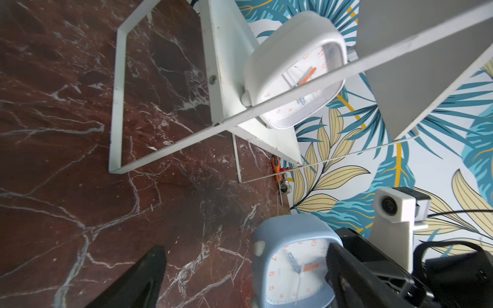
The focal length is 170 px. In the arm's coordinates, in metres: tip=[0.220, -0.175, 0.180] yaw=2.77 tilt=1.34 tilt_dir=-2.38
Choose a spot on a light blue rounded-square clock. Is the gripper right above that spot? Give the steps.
Light blue rounded-square clock: at (293, 239)
Going straight down, the gripper lands at: (88, 264)
Gap right in the picture ≈ 0.083 m
Gap up in the picture ≈ 0.017 m
Picture right, in the arm's axes = (cos(yaw), sin(yaw)) = (cos(2.77), sin(2.77)) = (-0.932, 0.363)
Picture up, in the arm's axes = (-sin(yaw), cos(yaw)) = (-0.363, -0.932)
Move = gap right × picture right + gap up × picture up = 0.083 × (-0.932, 0.363) + 0.017 × (-0.363, -0.932) = (-0.084, 0.014) m
Goal = tip + move = (0.220, -0.175) + (-0.084, 0.014) = (0.136, -0.161) m
Distance to move = √((-0.084)² + 0.014²) = 0.085 m
Lined up (within 0.02 m)? 0.085 ≥ 0.02, so no
